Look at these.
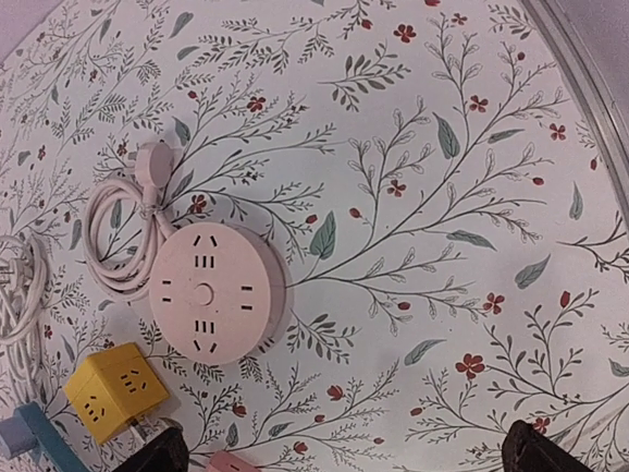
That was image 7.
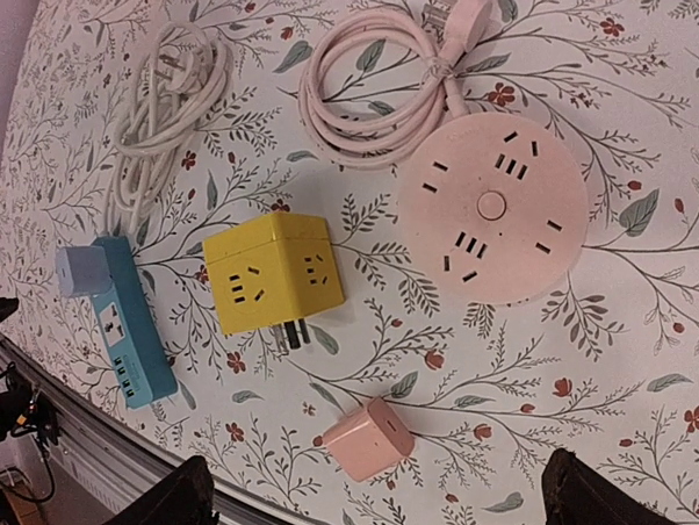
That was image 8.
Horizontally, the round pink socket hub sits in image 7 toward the left.
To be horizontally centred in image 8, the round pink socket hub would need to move left.
